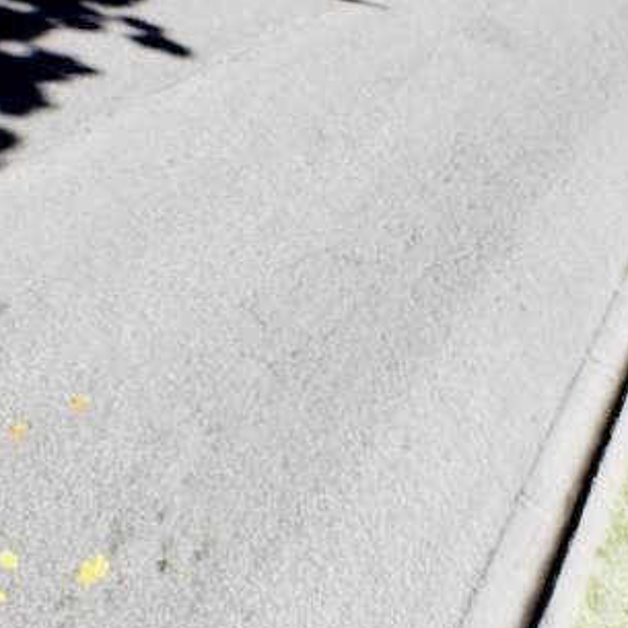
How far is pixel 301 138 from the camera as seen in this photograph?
558 centimetres

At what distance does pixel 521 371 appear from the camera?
15.8 feet

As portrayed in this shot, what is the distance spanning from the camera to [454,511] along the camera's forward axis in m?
4.14

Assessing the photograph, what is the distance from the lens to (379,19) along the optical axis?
22.8ft

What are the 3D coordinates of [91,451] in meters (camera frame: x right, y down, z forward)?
(-1.15, 0.69, 3.87)

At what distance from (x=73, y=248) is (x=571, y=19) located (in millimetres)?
7222

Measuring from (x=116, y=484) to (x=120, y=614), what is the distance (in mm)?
600

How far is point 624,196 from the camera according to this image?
6261mm

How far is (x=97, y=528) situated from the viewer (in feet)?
12.1

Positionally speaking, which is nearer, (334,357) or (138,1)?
(334,357)

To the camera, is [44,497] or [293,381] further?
[293,381]

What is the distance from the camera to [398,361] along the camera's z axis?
15.1 ft

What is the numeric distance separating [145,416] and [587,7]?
8.29 metres

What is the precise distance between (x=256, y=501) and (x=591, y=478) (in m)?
2.17

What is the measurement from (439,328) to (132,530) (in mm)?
2341

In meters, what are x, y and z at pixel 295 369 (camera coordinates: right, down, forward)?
(-0.09, 0.32, 4.40)

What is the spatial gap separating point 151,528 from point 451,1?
6.81 meters

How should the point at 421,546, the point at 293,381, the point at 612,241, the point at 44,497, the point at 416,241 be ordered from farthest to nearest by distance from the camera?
the point at 612,241, the point at 416,241, the point at 293,381, the point at 421,546, the point at 44,497

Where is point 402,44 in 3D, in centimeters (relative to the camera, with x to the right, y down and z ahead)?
(98, -297, 679)

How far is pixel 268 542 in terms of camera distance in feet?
12.6

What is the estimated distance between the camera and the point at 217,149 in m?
5.28

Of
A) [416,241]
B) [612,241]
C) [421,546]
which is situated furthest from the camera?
[612,241]

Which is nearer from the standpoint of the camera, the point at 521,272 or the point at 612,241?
the point at 521,272
